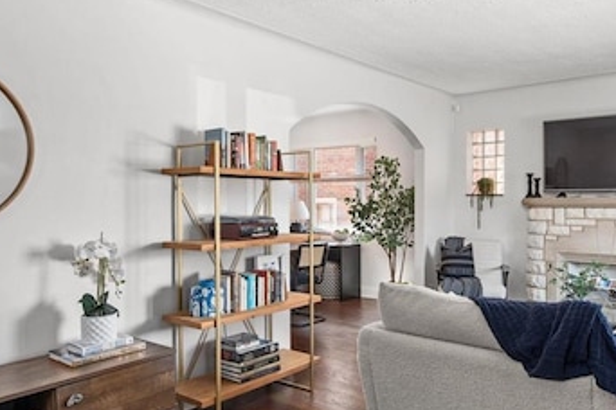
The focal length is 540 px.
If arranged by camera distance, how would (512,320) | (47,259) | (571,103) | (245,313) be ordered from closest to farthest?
1. (512,320)
2. (47,259)
3. (245,313)
4. (571,103)

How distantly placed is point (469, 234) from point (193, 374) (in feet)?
12.4

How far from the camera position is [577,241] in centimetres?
521

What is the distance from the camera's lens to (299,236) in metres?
3.80

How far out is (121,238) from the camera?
315cm

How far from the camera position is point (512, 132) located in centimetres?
579

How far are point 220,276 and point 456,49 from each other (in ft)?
8.68

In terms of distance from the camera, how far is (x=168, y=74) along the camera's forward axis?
3344 mm

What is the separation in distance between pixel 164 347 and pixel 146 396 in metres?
0.27

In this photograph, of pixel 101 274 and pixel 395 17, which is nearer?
pixel 101 274

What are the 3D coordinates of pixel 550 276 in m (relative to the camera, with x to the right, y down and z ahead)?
(2.51, 0.74, 5.40)

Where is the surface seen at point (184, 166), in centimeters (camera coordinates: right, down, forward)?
(-74, -24, 339)

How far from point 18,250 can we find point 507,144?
482 cm

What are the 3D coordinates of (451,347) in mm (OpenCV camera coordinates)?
(594, 589, 2192)

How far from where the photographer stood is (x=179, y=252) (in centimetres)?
337

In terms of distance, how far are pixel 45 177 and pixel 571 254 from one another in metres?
4.68

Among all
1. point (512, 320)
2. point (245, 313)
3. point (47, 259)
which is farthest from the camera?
point (245, 313)

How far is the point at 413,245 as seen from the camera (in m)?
6.15

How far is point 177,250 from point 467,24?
2451mm

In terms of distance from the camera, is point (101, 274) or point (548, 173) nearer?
point (101, 274)

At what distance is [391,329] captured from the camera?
2.44m

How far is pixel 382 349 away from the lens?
242cm

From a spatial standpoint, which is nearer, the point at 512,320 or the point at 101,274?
the point at 512,320
